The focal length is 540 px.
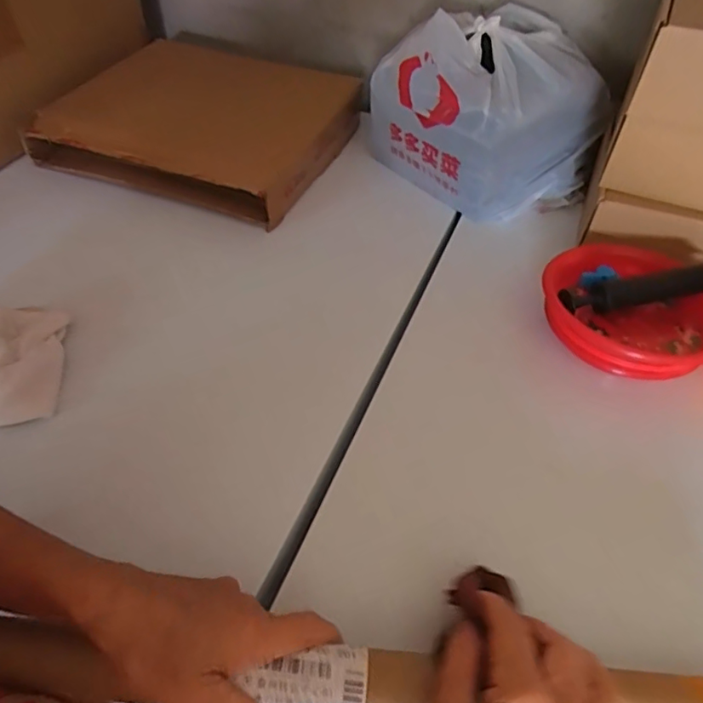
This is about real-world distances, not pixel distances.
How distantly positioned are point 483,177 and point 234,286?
0.330 metres

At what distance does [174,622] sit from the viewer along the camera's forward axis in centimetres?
28.4

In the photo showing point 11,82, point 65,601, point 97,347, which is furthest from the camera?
point 11,82

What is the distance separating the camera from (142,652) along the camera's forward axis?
273 millimetres

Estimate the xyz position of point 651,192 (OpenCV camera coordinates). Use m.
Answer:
(0.306, -0.165, 0.560)

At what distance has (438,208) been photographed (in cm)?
68.0

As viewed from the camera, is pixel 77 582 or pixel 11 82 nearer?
pixel 77 582

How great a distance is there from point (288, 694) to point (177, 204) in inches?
21.56

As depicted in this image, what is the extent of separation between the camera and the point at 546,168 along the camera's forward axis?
0.645 meters

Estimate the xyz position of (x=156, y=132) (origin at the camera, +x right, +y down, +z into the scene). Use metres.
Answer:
(-0.263, -0.297, 0.700)

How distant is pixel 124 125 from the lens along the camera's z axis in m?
0.681

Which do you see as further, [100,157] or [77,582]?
[100,157]

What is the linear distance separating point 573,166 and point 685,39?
20.9cm

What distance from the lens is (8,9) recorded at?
0.683 metres

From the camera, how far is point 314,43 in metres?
0.920

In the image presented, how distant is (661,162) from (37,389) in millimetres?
617

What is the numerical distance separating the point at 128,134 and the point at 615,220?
58.7 centimetres

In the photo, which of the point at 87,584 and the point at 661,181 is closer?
the point at 87,584

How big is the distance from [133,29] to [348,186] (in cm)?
50.7

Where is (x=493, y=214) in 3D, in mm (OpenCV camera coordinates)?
(171, -169, 658)

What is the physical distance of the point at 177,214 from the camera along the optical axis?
661 mm

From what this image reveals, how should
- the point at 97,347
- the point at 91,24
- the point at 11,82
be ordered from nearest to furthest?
the point at 97,347, the point at 11,82, the point at 91,24

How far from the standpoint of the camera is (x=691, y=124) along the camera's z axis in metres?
0.499
